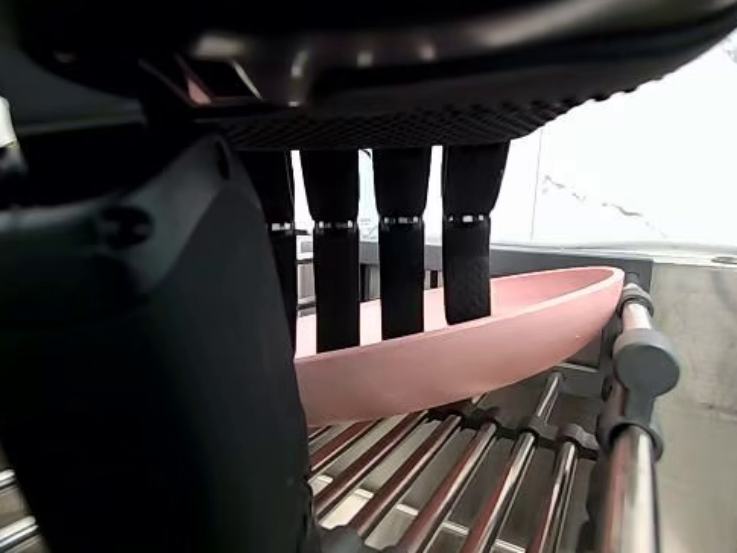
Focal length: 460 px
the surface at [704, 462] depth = 23.7 centimetres
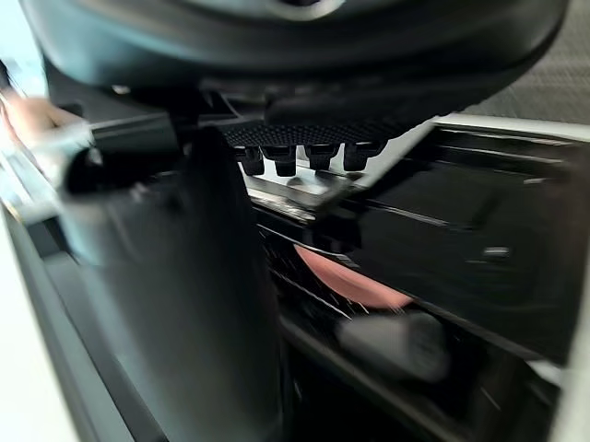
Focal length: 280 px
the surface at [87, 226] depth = 4.5 centimetres
